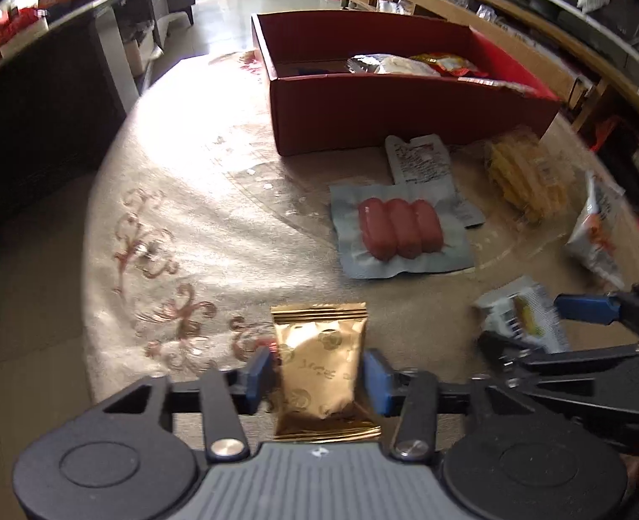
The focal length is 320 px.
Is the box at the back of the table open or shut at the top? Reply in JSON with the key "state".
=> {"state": "open"}
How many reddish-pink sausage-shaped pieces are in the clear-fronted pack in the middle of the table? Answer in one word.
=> Three
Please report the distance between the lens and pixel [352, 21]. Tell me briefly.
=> 278 millimeters.
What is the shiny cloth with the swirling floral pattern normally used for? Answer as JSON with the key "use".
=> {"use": "covering a table"}
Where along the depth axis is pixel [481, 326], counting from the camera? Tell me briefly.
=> Estimated at 170 millimeters.
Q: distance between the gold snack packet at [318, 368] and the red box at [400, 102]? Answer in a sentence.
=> It's about 185 millimeters.
